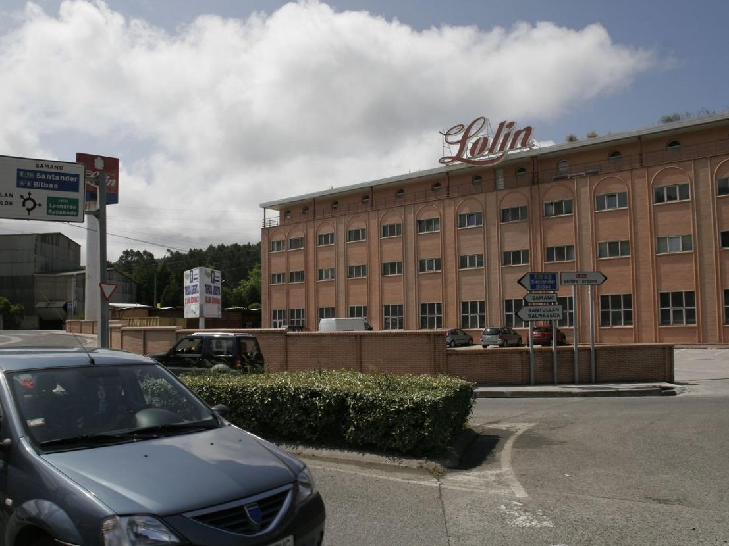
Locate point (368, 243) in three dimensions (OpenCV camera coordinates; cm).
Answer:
(33, -262, 5356)

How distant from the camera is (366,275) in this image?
2110 inches

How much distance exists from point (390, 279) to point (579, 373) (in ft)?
110

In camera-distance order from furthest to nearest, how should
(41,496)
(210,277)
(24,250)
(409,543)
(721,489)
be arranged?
(24,250), (210,277), (721,489), (409,543), (41,496)

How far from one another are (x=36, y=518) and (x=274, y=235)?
57791 mm

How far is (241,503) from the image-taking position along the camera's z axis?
11.2 ft

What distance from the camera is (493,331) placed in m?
39.4

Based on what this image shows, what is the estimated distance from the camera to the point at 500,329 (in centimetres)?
4013

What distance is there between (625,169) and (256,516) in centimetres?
4376

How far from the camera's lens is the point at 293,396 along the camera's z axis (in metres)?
8.48

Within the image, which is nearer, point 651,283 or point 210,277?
point 210,277

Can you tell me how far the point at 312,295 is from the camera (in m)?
56.9

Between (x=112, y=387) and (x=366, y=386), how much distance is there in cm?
447

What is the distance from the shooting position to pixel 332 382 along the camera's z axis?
8788 millimetres

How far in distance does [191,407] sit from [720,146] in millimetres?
45023

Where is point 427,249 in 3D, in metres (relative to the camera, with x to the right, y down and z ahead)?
(5.12, -1.92, 50.40)

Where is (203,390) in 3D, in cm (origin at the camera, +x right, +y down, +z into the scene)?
(-241, 175, 907)

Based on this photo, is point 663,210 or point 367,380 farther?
point 663,210

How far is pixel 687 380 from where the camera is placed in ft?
66.0

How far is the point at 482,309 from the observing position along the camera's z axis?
47.0m

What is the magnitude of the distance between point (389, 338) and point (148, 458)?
16.0 meters

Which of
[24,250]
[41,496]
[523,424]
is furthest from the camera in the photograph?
[24,250]

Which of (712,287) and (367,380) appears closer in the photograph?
(367,380)
